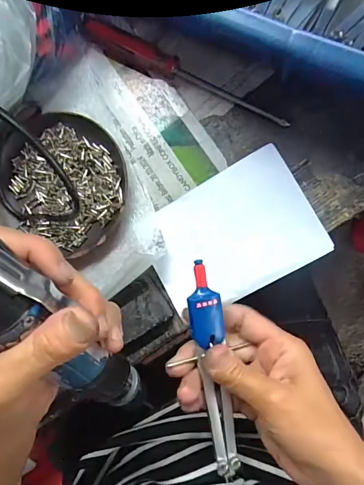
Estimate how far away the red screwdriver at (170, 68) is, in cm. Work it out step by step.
Opposite edges: (84, 32), (289, 124)
Physical size parallel to the image plane ≈ 17.9 cm
Size in pixels = √((289 − 84)² + (124 − 32)²) = 225 px
Focal length ≈ 380 px
Distance from the camera = focal length × physical size / size in pixels = 380 × 17.9 / 225 = 30.2 cm
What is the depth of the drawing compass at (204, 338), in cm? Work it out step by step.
Opposite edges: (197, 260), (222, 477)
Physical size parallel to the image plane ≈ 14.9 cm
Size in pixels = √((222 − 197)² + (477 − 260)²) = 218 px
Distance from the camera = focal length × physical size / size in pixels = 380 × 14.9 / 218 = 26.0 cm
